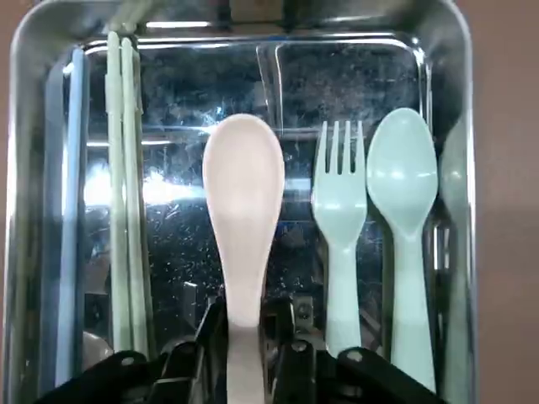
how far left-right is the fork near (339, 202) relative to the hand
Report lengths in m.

right by 0.04 meters

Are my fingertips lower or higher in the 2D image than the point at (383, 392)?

higher

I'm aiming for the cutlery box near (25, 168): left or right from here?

left

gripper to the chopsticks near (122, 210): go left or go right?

left

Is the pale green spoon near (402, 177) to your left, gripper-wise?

nope

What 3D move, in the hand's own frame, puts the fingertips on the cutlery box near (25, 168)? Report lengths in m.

left by 0.11 meters; up by 0.07 meters; forward by 0.01 meters

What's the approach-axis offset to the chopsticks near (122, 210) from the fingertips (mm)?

about 13 millimeters

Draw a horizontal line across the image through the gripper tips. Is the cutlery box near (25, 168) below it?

nope

